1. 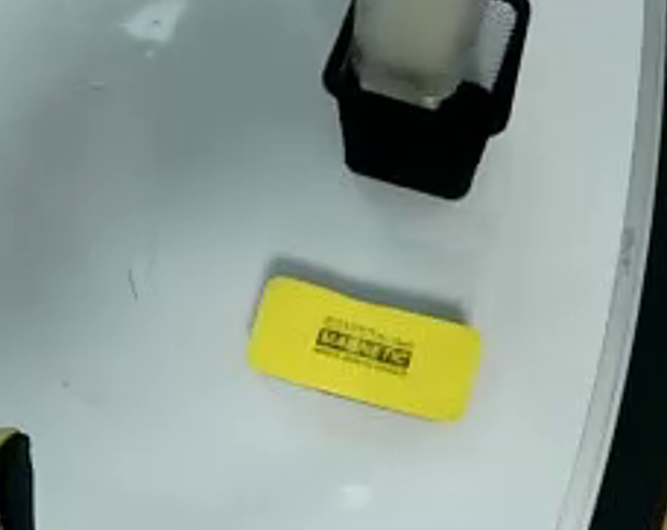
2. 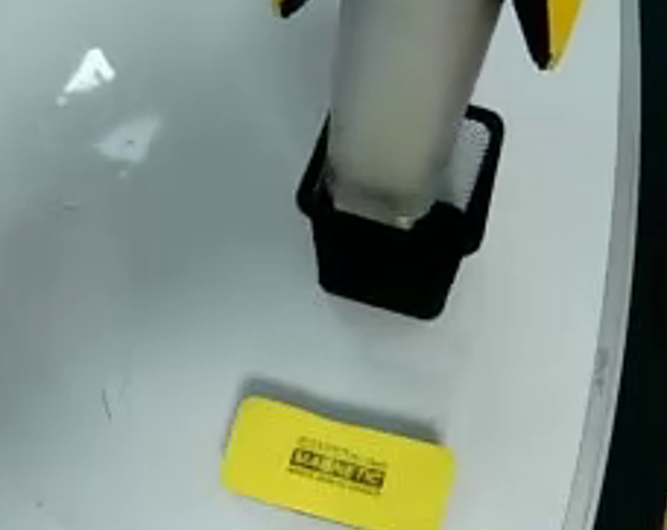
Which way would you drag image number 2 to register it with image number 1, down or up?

up

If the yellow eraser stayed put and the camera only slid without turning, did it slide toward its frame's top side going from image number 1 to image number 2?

yes

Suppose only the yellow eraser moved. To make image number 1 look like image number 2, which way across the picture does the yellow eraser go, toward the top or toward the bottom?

toward the bottom

